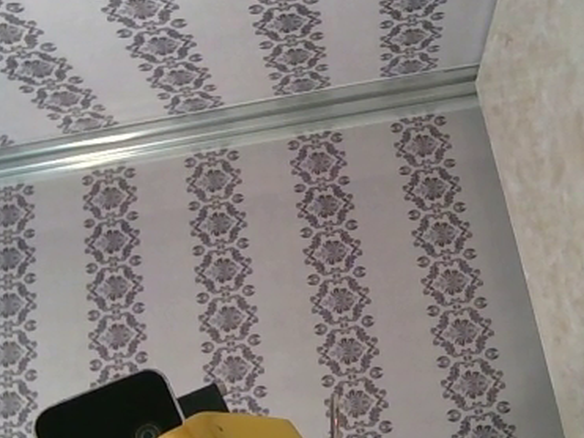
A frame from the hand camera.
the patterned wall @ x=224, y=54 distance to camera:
69.6 cm
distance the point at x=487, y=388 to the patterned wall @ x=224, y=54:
47.1 cm
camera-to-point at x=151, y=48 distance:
67.1 cm
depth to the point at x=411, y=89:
77.9 cm
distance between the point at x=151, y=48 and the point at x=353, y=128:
26.7 cm
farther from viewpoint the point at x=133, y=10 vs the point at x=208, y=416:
the point at x=133, y=10
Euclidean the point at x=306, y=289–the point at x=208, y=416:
63.0 cm
